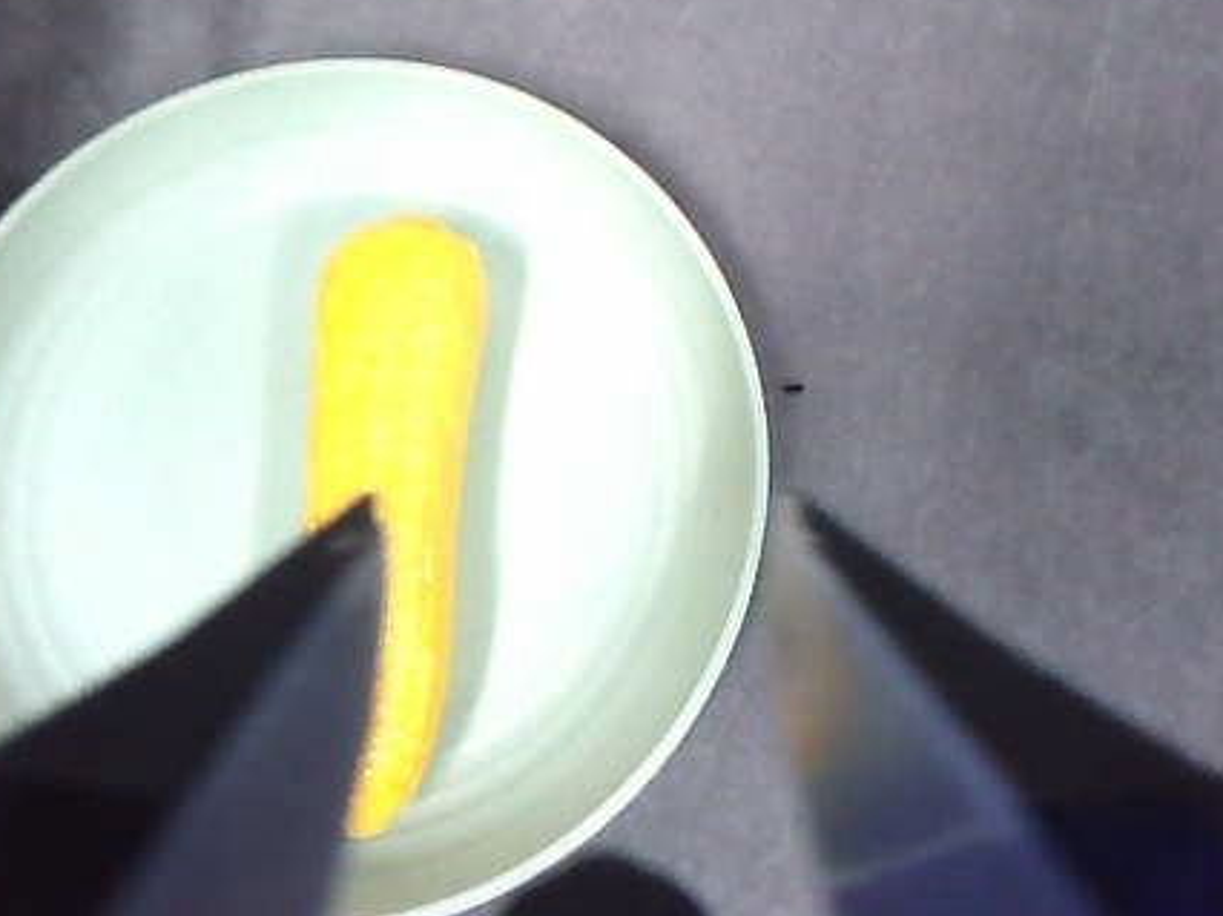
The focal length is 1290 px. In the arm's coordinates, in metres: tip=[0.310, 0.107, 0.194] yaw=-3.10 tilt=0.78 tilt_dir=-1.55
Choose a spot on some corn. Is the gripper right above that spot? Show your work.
Corn: at (403, 300)
Where the gripper would land: (556, 700)
Error right in the image ≈ -0.037 m
Error up in the image ≈ 0.083 m
Image right, in the arm's axes = (cos(yaw), sin(yaw)) = (cos(-3.10), sin(-3.10)) = (-0.999, -0.042)
Image up, in the arm's axes = (-sin(yaw), cos(yaw)) = (0.042, -0.999)
Move = error right × image right + error up × image up = -0.037 × (-0.999, -0.042) + 0.083 × (0.042, -0.999) = (0.040, -0.081) m
New position = tip + move = (0.310, 0.107) + (0.040, -0.081) = (0.350, 0.026) m
Distance to move = √(0.040² + (-0.081)²) = 0.090 m
Lined up (within 0.02 m)? 0.090 ≥ 0.02, so no
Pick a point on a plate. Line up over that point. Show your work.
Plate: at (96, 437)
Where the gripper would land: (556, 700)
Error right in the image ≈ -0.114 m
Error up in the image ≈ 0.061 m
Image right, in the arm's axes = (cos(yaw), sin(yaw)) = (cos(-3.10), sin(-3.10)) = (-0.999, -0.042)
Image up, in the arm's axes = (-sin(yaw), cos(yaw)) = (0.042, -0.999)
Move = error right × image right + error up × image up = -0.114 × (-0.999, -0.042) + 0.061 × (0.042, -0.999) = (0.116, -0.056) m
New position = tip + move = (0.310, 0.107) + (0.116, -0.056) = (0.426, 0.051) m
Distance to move = √(0.116² + (-0.056)²) = 0.129 m
Lined up to begin with (within 0.02 m)? 0.129 ≥ 0.02, so no
